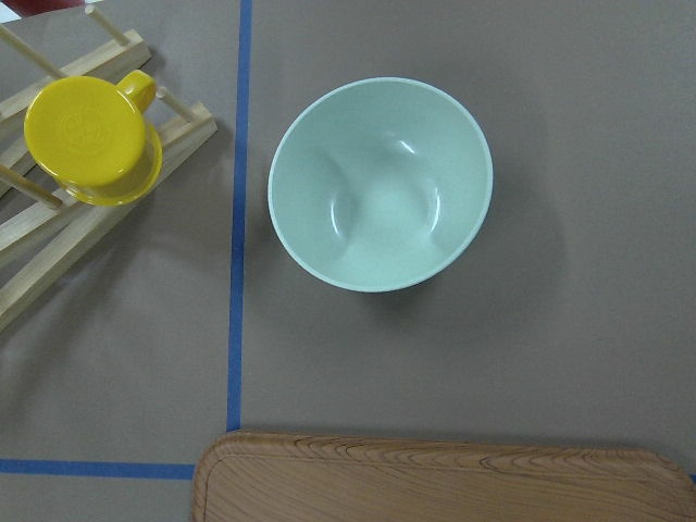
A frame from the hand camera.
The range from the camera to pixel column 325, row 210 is 34.9 centimeters.
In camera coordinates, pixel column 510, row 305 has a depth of 32.1 centimeters.
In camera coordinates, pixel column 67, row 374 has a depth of 38.6 centimeters.
